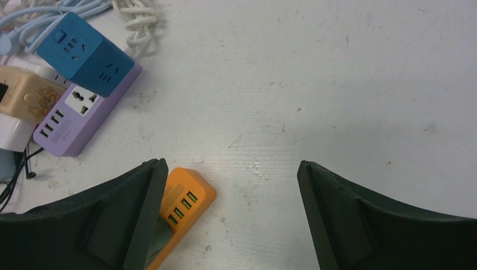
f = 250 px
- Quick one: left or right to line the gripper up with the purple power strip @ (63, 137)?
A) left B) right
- A) left
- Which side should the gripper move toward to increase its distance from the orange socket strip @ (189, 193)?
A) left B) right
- B) right
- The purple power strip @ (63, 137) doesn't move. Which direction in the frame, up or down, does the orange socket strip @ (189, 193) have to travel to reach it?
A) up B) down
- A) up
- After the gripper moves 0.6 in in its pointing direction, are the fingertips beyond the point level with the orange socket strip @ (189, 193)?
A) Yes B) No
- B) No
